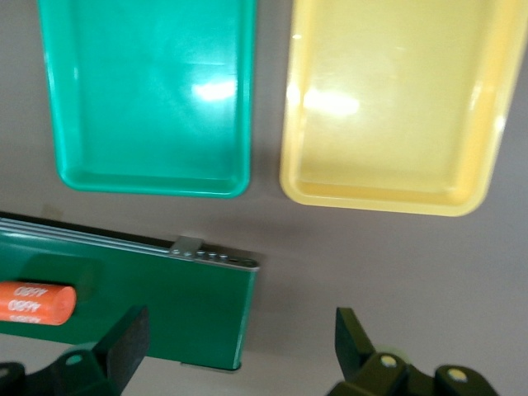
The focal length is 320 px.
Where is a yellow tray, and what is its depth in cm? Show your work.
Pixel: (400, 84)
Edge pixels: (287, 92), (507, 109)
Size in the image = sqrt((507 - 287)^2 + (109 - 92)^2) = 221 px
Actual size ≈ 26.6 cm
Depth = focal length * actual size / size in the image = 320 * 26.6 / 221 = 38.5 cm
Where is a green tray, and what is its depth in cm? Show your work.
Pixel: (151, 77)
Edge pixels: (50, 99), (251, 99)
Size in the image = 251 - 50 = 201 px
Actual size ≈ 24.9 cm
Depth = focal length * actual size / size in the image = 320 * 24.9 / 201 = 39.6 cm
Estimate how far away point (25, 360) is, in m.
0.517
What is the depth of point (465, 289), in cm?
46.6
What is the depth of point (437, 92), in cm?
40.2
